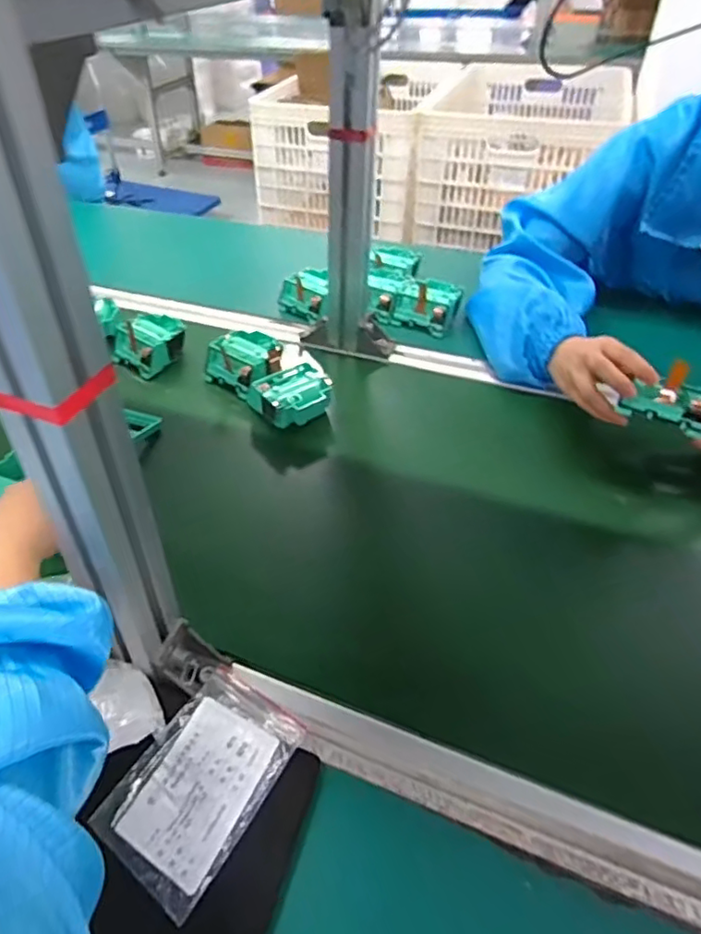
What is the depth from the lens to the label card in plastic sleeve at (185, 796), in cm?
36.9
